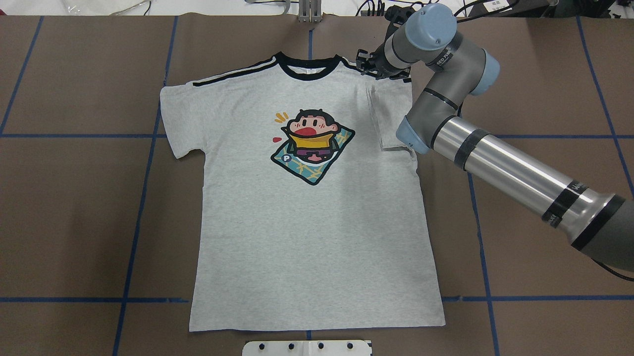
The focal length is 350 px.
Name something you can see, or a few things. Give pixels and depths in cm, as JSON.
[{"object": "aluminium frame post", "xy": [309, 11], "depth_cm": 99.1}]
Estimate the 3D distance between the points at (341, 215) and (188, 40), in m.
0.669
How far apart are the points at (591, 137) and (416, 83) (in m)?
0.470
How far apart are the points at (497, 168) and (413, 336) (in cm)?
40.1
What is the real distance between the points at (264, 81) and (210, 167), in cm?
28.0
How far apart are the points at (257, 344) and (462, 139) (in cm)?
56.7
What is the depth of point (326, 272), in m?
0.778
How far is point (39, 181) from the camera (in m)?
0.849
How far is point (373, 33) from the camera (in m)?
1.025
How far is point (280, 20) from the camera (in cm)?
102.9
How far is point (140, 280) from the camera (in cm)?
76.5
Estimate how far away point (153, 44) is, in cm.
99.3
